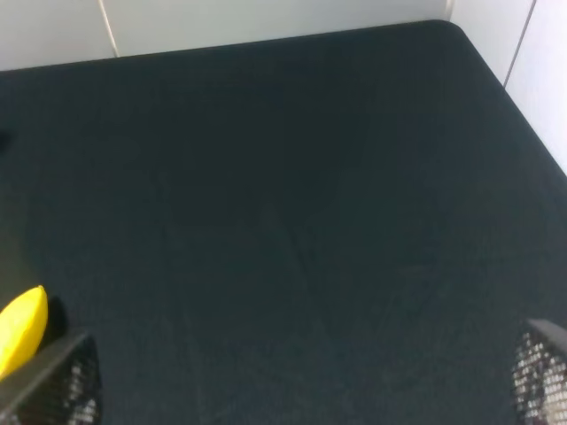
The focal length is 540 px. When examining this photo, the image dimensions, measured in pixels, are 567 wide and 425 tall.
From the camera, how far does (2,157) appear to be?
1.724 ft

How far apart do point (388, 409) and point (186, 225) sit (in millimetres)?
223

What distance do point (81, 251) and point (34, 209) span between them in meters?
0.070

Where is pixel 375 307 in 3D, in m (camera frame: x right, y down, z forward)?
(0.068, 0.072, 0.412)

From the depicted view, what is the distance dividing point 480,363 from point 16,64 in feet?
1.894

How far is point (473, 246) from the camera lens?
449 mm

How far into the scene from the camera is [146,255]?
0.447m

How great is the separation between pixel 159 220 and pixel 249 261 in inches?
3.61

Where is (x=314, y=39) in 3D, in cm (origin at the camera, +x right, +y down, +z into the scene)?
(3.5, -21.1, 65.7)

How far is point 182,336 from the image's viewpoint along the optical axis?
398 millimetres

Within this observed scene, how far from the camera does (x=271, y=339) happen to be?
395 millimetres

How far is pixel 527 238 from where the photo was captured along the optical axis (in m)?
0.454

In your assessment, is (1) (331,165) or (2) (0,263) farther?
(1) (331,165)

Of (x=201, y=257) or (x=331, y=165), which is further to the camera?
(x=331, y=165)

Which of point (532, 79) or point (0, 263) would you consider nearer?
point (0, 263)

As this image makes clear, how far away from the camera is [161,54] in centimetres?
63.8

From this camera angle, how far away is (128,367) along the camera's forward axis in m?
0.383

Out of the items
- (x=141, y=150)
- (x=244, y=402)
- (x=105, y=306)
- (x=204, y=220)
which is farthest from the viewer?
(x=141, y=150)

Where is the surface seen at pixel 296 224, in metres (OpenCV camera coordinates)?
(0.009, 0.010, 0.466)

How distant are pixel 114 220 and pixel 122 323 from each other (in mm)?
105

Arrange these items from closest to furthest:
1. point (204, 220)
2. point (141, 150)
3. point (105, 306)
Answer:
point (105, 306) < point (204, 220) < point (141, 150)

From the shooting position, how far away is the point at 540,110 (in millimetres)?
544

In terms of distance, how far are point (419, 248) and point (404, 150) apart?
118 millimetres
